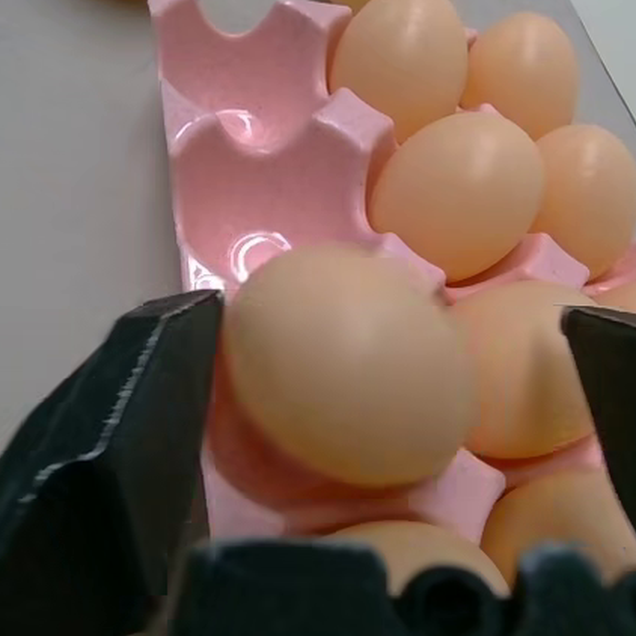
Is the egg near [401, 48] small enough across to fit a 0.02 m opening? no
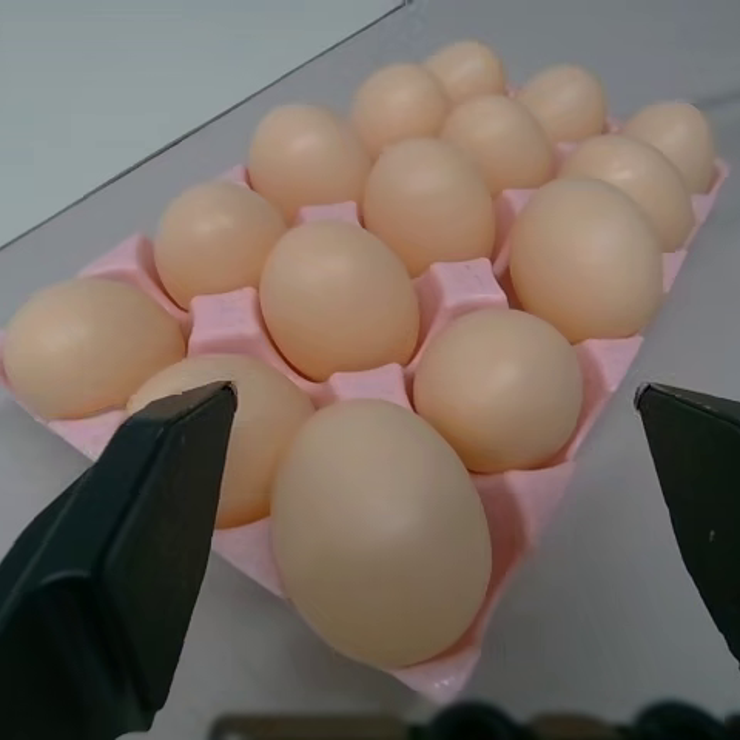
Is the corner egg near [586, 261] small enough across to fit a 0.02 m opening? no
